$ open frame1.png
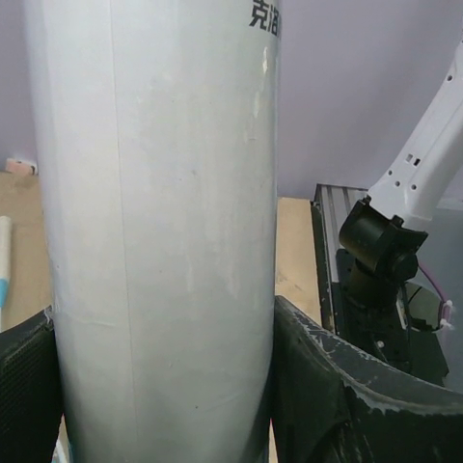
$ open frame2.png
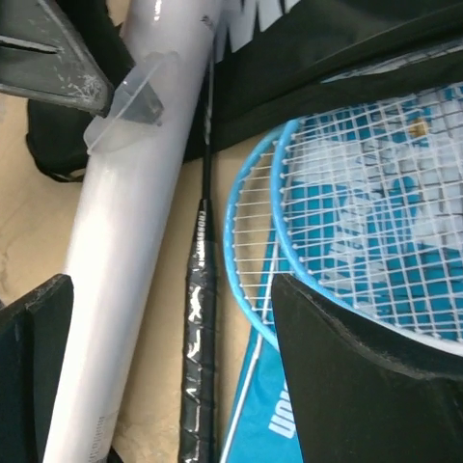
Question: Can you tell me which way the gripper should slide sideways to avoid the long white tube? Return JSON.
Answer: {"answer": "right"}

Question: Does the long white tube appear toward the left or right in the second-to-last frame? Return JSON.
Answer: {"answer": "left"}

